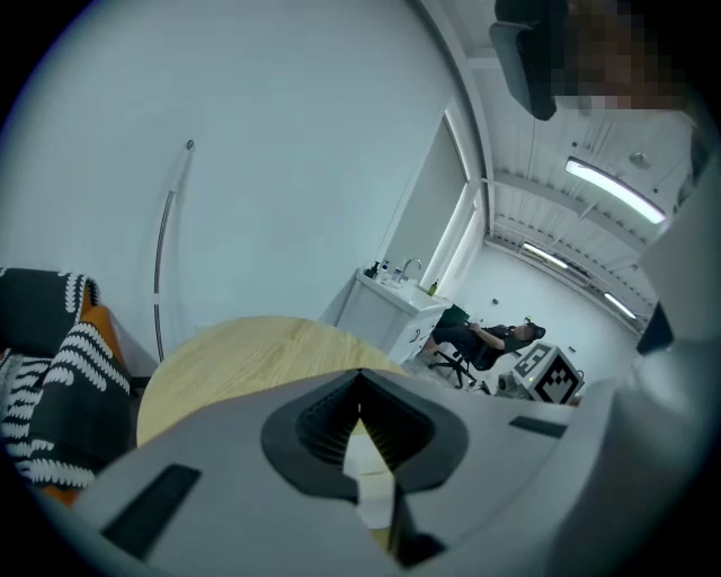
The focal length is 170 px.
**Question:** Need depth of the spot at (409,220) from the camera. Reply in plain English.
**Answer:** I'd estimate 1260 mm.

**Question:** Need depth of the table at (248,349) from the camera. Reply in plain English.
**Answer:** I'd estimate 292 mm.

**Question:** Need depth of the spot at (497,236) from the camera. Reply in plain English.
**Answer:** I'd estimate 3272 mm.

